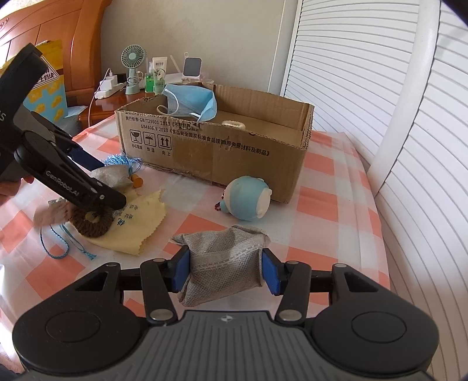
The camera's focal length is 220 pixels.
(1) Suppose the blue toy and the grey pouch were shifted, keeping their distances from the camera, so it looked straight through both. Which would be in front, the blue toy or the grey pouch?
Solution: the grey pouch
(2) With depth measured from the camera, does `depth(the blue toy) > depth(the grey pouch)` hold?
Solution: yes
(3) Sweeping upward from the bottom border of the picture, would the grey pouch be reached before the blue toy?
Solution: yes
